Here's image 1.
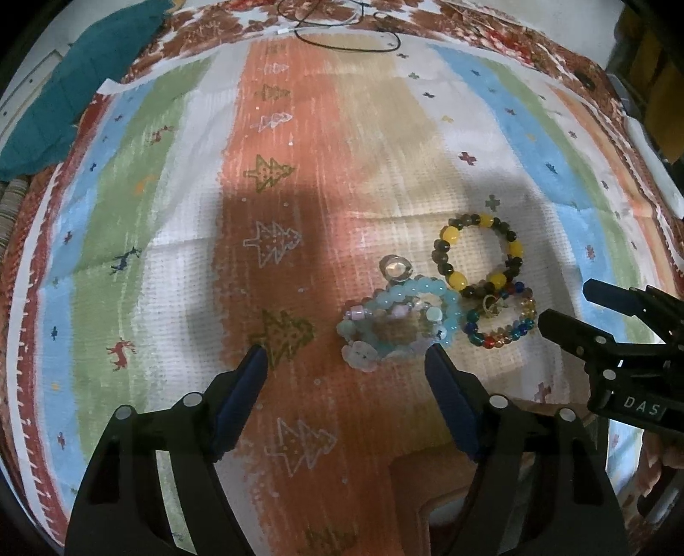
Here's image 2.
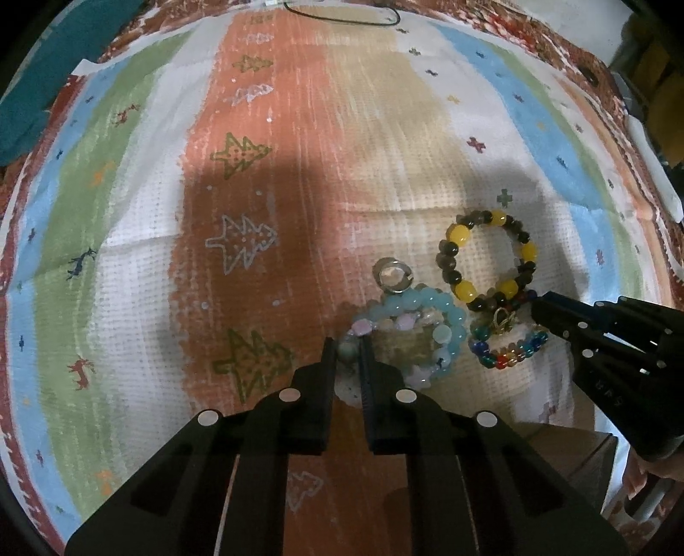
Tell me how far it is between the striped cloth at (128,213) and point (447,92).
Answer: around 29.7 centimetres
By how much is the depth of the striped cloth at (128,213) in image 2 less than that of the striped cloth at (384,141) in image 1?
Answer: 9.0 centimetres
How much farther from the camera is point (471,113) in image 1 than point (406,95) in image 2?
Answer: 5.9 centimetres
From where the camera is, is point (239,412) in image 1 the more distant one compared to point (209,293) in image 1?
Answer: no
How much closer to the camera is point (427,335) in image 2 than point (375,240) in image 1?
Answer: 4.5 centimetres
